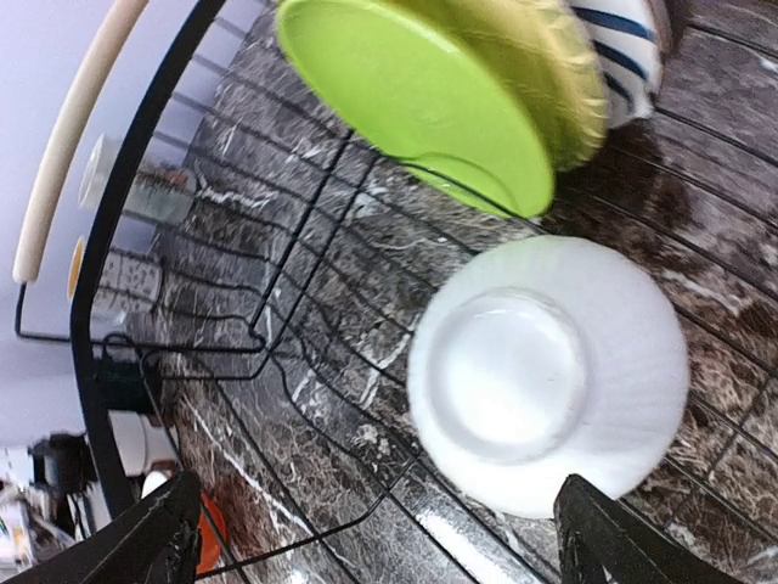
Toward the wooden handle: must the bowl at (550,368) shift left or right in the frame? Left.
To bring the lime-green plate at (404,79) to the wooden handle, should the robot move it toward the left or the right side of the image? Left.
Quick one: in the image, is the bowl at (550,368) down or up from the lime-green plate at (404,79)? Down.
